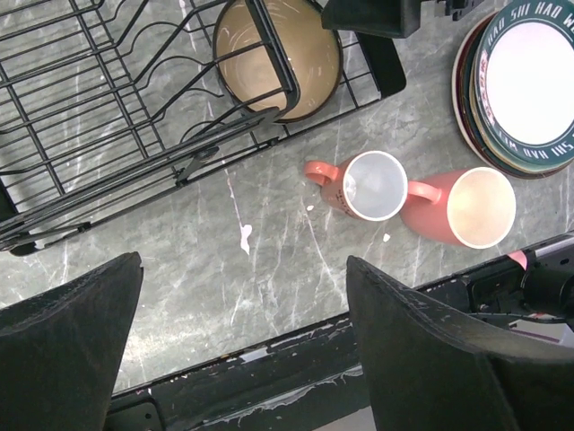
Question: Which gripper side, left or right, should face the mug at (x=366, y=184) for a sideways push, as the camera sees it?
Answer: right

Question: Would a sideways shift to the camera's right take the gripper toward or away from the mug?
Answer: toward

